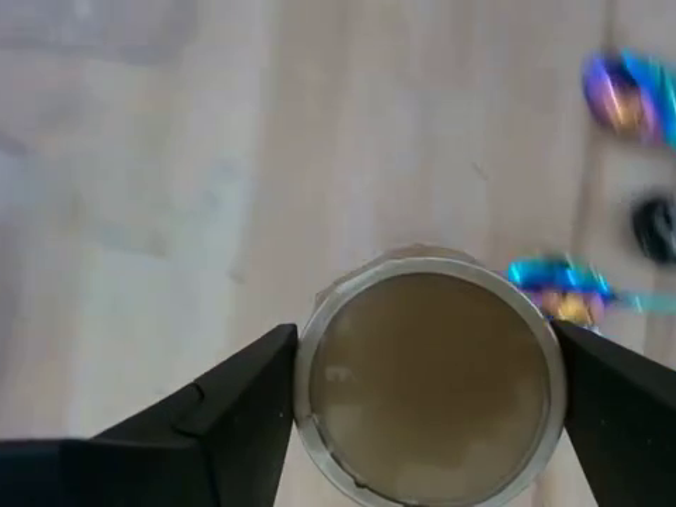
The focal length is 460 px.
(1) Is the surface at 138,100 nearer than 7 in to the camera or not?
Solution: No
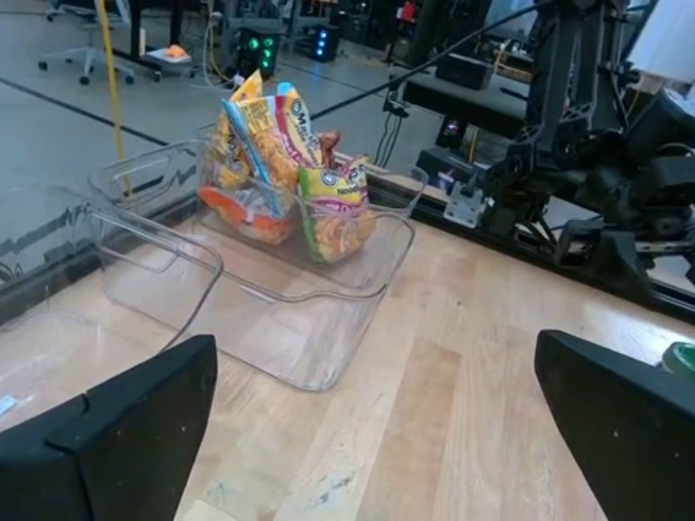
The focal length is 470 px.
(2) Is the surface at 196,36 nearer than 100 in to the camera or not?
Solution: No
